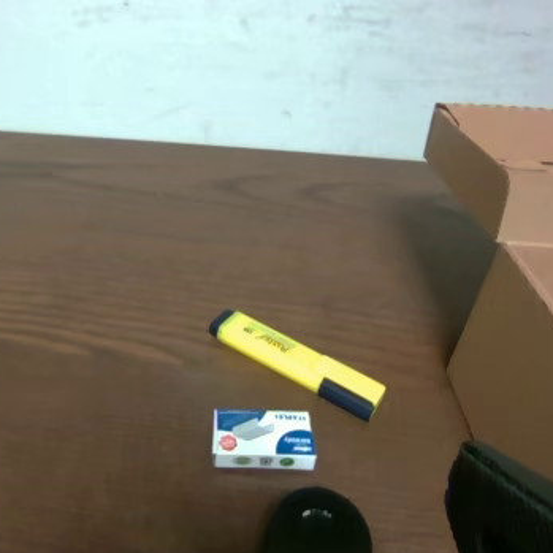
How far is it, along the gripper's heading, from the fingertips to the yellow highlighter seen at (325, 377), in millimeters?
approx. 180 millimetres

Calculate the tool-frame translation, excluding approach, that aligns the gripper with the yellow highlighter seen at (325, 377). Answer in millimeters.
right by 70 millimetres / down by 111 millimetres

